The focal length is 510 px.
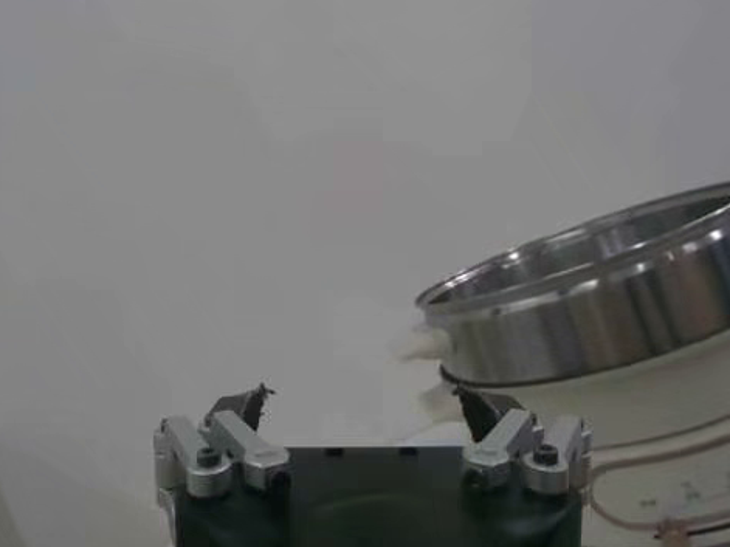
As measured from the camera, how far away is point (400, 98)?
0.753 meters

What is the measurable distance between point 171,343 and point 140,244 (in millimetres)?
146

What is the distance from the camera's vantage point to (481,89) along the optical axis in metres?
0.770

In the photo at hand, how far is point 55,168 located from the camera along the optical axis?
672 millimetres

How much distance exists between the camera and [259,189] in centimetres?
72.3

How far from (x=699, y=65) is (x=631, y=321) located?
2.283 feet

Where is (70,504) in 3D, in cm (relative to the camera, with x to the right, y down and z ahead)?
(-42.0, 32.9, 69.4)

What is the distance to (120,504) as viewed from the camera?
70.4 centimetres

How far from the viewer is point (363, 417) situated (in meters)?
0.754

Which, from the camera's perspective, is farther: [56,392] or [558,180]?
[558,180]

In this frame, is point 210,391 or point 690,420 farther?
point 210,391

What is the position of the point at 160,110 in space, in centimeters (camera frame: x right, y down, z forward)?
(-28.5, -22.6, 69.4)

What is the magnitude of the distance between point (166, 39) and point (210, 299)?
1.201 ft

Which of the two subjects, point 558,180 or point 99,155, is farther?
point 558,180

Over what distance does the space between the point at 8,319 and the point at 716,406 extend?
2.601ft

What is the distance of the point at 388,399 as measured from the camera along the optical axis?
759 millimetres

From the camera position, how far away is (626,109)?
80.4cm

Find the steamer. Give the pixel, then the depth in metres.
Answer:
[612,302], 0.333 metres
